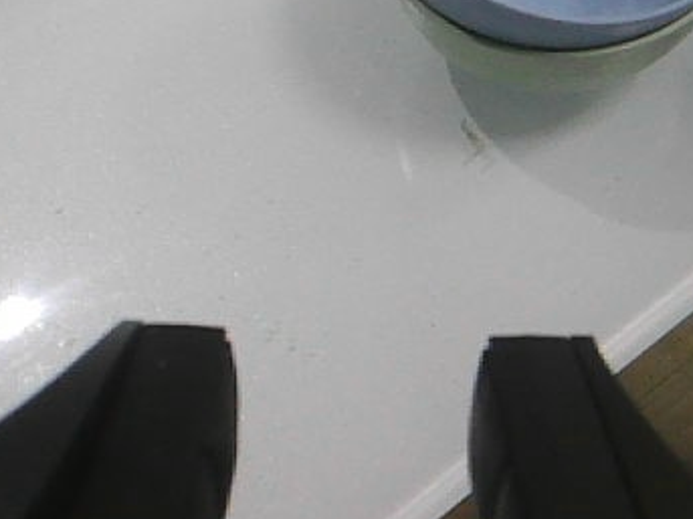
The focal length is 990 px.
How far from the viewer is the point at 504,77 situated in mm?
346

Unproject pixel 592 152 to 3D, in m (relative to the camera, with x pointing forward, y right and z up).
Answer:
(0.379, 0.095, 0.041)

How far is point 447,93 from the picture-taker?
39.6 centimetres

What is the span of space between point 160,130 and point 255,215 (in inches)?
2.28

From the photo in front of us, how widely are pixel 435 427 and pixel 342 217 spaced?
8.7 cm

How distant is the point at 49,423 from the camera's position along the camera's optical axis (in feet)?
0.302

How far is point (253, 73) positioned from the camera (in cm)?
40.9

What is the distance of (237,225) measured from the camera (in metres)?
0.379

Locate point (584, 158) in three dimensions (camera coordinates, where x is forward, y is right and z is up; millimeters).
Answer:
(378, 92, 39)

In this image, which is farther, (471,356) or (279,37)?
(279,37)

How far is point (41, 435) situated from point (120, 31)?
36.2 cm

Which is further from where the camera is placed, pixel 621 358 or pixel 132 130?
pixel 132 130

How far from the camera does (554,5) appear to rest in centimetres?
38.7

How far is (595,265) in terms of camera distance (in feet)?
1.176

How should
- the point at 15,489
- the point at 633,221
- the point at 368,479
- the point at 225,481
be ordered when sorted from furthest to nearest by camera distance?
the point at 633,221 → the point at 368,479 → the point at 225,481 → the point at 15,489

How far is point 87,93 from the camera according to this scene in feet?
1.352

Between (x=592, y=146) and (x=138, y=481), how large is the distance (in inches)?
12.46

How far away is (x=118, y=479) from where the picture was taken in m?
0.091

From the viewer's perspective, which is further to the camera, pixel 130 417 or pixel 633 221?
pixel 633 221

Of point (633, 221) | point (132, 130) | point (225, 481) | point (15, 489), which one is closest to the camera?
point (15, 489)

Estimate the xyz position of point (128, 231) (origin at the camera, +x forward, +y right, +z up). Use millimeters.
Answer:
(382, -83, 11)

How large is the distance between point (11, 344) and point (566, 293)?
0.658ft
